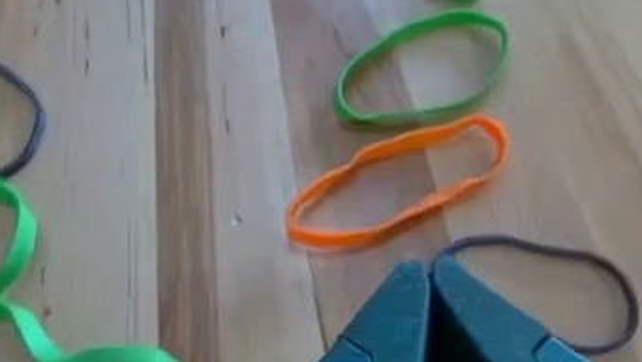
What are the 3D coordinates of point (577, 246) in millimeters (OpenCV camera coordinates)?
(79, 20, 182)

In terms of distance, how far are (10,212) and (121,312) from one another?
5.0cm

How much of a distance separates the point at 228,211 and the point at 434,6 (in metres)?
0.116

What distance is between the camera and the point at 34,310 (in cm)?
17.6

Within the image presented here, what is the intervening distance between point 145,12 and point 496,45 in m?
0.133

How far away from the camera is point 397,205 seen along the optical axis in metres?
0.191

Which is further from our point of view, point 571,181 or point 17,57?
point 17,57

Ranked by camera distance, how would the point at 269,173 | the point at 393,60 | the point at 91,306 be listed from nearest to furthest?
the point at 91,306 < the point at 269,173 < the point at 393,60

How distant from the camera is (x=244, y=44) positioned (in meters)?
0.228

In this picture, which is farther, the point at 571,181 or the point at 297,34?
the point at 297,34

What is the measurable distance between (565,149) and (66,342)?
16.4cm

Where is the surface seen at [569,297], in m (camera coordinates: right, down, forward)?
(0.073, 0.034, 0.174)

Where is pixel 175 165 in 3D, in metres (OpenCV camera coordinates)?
(-0.046, -0.005, 0.201)

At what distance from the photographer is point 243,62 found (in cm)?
22.3

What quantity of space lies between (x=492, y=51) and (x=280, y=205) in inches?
3.95

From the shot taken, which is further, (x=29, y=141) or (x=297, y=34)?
(x=297, y=34)

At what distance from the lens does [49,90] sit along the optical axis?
218 mm

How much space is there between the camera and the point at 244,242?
0.186 meters

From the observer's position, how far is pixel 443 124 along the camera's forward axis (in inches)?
8.17

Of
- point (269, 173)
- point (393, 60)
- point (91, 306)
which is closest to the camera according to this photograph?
point (91, 306)

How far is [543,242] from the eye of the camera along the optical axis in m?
0.183

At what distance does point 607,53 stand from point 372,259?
0.125 metres

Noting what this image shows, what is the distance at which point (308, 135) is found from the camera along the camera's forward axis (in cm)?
20.6
